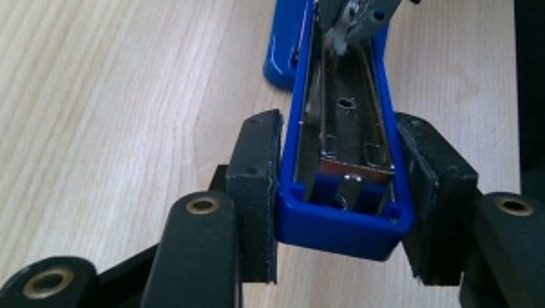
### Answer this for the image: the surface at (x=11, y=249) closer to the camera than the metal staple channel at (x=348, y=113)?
no

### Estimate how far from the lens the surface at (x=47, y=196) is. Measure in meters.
I'd estimate 0.151 meters.

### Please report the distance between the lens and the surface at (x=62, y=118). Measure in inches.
It's 6.3 inches away.

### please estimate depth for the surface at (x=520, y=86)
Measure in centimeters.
Roughly 26.8 centimeters.

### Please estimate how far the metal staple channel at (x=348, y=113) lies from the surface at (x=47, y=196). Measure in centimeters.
About 12.1 centimeters.

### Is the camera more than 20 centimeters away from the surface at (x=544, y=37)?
yes

